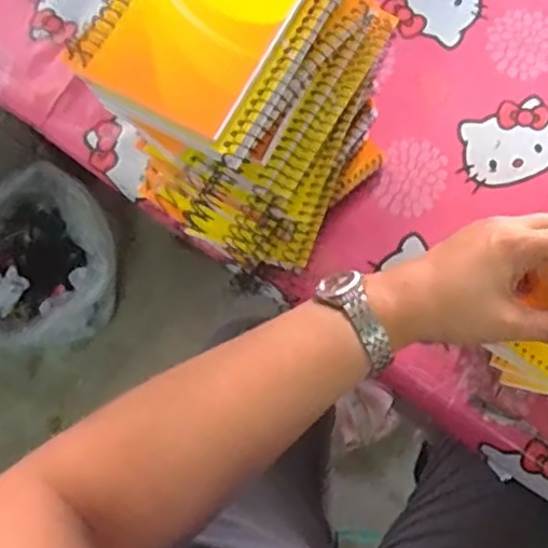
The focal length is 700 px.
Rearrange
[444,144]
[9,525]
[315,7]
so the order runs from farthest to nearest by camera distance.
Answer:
[444,144] → [315,7] → [9,525]

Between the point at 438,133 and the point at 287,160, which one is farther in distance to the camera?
the point at 438,133

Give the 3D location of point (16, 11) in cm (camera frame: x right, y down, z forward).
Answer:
(-22.4, -23.4, 66.3)

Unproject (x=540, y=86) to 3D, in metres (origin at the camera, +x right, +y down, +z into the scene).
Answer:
(0.226, -0.158, 0.567)

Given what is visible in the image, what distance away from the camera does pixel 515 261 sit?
0.390 m

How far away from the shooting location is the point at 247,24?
353 mm

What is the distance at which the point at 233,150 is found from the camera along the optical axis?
34.4 cm

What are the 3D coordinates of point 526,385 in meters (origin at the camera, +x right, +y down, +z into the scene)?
(0.189, 0.083, 0.501)

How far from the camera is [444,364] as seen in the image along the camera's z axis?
1.690 ft

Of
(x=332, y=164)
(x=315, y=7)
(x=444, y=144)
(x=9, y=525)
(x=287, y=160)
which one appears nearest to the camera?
(x=9, y=525)

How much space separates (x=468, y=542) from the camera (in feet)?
1.670

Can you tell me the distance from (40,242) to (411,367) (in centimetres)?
90.2

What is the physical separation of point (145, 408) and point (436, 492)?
299 millimetres

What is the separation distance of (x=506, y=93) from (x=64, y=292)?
87.0 centimetres

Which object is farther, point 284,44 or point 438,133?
point 438,133

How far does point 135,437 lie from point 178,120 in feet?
0.521

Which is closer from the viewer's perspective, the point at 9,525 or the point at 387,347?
the point at 9,525

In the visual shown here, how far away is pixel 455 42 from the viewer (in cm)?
59.0

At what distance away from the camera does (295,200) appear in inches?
16.86

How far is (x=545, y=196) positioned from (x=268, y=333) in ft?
0.926

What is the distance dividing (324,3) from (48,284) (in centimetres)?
98.4

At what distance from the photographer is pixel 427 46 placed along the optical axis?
59.1cm

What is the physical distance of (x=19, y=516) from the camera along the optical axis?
330 millimetres
